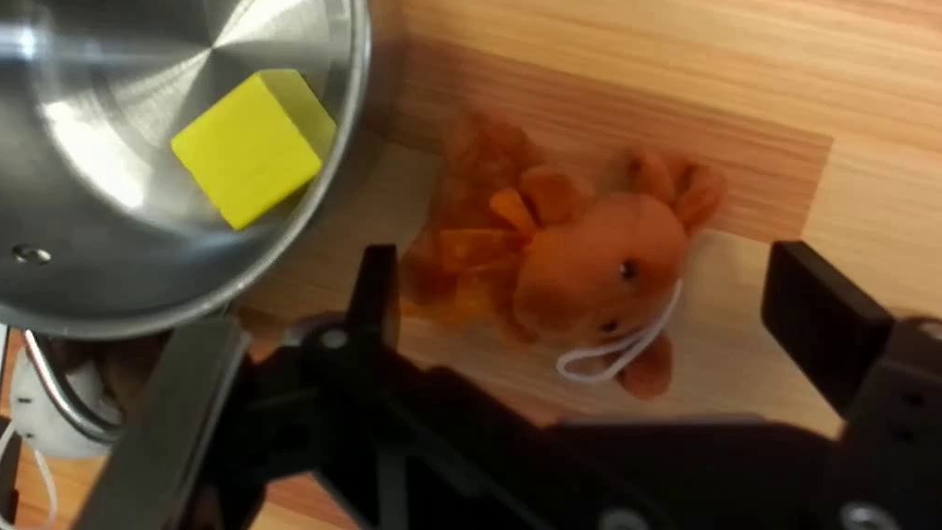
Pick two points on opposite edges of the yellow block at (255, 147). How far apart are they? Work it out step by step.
Actual size ≈ 4.0 cm
Endpoints: (201, 188), (319, 100)
Size in pixels = sqrt((319 - 201)^2 + (188 - 100)^2) = 147 px
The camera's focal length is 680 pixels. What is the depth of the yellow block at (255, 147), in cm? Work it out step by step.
Depth = focal length * actual size / size in pixels = 680 * 4.0 / 147 = 18.5 cm
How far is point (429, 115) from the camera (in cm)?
20.3
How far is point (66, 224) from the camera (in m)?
0.191
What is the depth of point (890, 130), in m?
0.180
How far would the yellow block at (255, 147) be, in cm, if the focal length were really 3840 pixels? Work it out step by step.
Depth = focal length * actual size / size in pixels = 3840 * 4.0 / 147 = 104.5 cm
